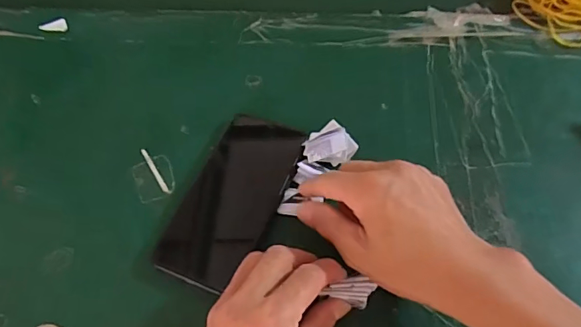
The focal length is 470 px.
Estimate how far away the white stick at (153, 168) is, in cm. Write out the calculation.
Endpoints: (142, 148), (167, 194)
Physical span ≈ 4.6 cm
Span in pixels = √((167 - 142)² + (194 - 148)²) = 52 px
Depth = focal length × physical span / span in pixels = 470 × 4.6 / 52 = 41.6 cm
